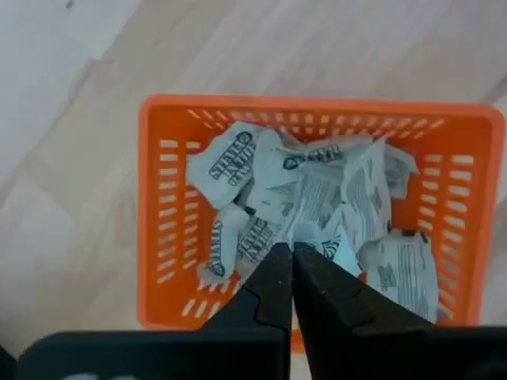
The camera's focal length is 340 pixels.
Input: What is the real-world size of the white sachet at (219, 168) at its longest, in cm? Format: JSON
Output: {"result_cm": 4.9}
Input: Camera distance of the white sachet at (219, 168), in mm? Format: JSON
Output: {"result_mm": 186}
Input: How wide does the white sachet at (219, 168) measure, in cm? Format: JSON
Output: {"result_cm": 2.8}
